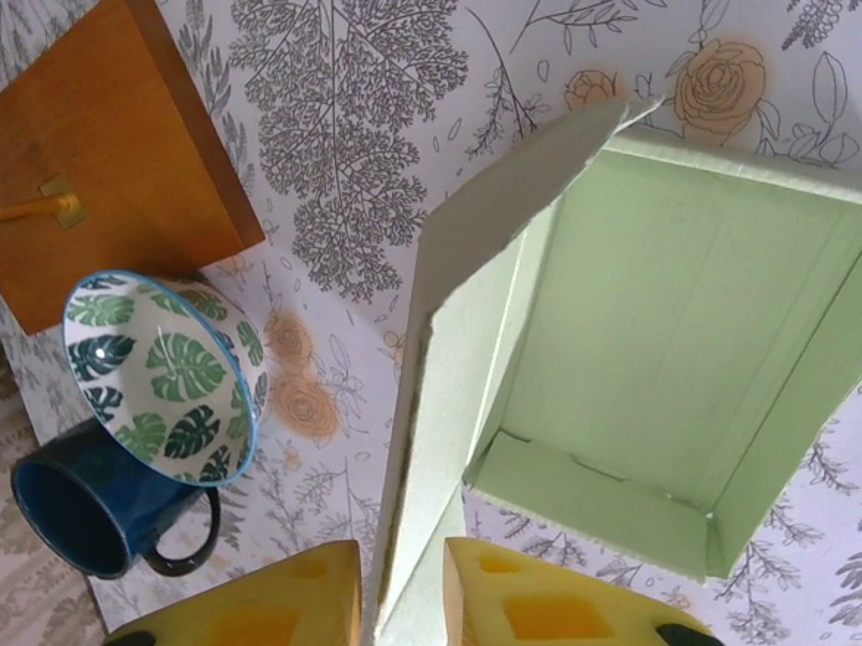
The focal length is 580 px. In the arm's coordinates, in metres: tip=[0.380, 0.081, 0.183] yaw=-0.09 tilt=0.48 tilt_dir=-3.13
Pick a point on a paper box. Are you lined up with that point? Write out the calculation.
Paper box: pixel (635, 344)
Spot straight below the gripper: (591, 263)
Gap right in the image: about 0.022 m
Gap up in the image: about -0.030 m
Image right, in the arm's axes = (cos(yaw), sin(yaw)) = (cos(-0.09), sin(-0.09)) = (0.996, -0.090)
Image up, in the arm's axes = (-sin(yaw), cos(yaw)) = (0.090, 0.996)
Move = gap right * image right + gap up * image up = 0.022 * (0.996, -0.090) + (-0.030) * (0.090, 0.996) = (0.019, -0.032) m
Goal = tip + move = (0.380, 0.081) + (0.019, -0.032) = (0.399, 0.049) m
Length of the move = sqrt(0.019^2 + (-0.032)^2) = 0.037 m
Lined up (within 0.02 m)? 0.037 >= 0.02, so no
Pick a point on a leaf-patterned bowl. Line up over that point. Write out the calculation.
Leaf-patterned bowl: pixel (165, 353)
Spot straight below the gripper: (591, 263)
Gap right in the image: about -0.227 m
Gap up in the image: about -0.080 m
Image right, in the arm's axes = (cos(yaw), sin(yaw)) = (cos(-0.09), sin(-0.09)) = (0.996, -0.090)
Image up, in the arm's axes = (-sin(yaw), cos(yaw)) = (0.090, 0.996)
Move = gap right * image right + gap up * image up = -0.227 * (0.996, -0.090) + (-0.080) * (0.090, 0.996) = (-0.233, -0.059) m
Goal = tip + move = (0.380, 0.081) + (-0.233, -0.059) = (0.147, 0.022) m
Length of the move = sqrt((-0.233)^2 + (-0.059)^2) = 0.240 m
Already lined up (within 0.02 m)? 0.240 >= 0.02, so no
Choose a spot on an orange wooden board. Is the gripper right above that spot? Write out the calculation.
Orange wooden board: pixel (106, 110)
Spot straight below the gripper: (591, 263)
Gap right in the image: about -0.225 m
Gap up in the image: about 0.053 m
Image right, in the arm's axes = (cos(yaw), sin(yaw)) = (cos(-0.09), sin(-0.09)) = (0.996, -0.090)
Image up, in the arm's axes = (-sin(yaw), cos(yaw)) = (0.090, 0.996)
Move = gap right * image right + gap up * image up = -0.225 * (0.996, -0.090) + 0.053 * (0.090, 0.996) = (-0.219, 0.073) m
Goal = tip + move = (0.380, 0.081) + (-0.219, 0.073) = (0.161, 0.154) m
Length of the move = sqrt((-0.219)^2 + 0.073^2) = 0.231 m
Lined up (within 0.02 m)? 0.231 >= 0.02, so no
